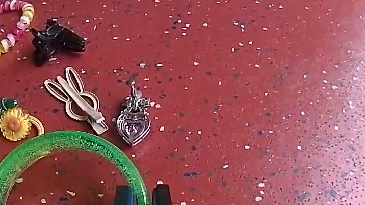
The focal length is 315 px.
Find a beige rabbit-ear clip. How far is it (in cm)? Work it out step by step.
Pixel: (78, 99)
Endpoints: (66, 113), (91, 93)
Span in pixels = sqrt((91 - 66)^2 + (113 - 93)^2) = 32 px
Physical span: about 2.0 cm
Depth = focal length * physical span / span in pixels = 315 * 2.0 / 32 = 19.7 cm
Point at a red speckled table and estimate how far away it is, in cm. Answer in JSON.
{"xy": [301, 74], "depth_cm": 18.5}
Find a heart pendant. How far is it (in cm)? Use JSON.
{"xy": [134, 120], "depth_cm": 16.9}
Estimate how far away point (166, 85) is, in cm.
18.7
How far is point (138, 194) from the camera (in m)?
0.126
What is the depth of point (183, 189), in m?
0.150
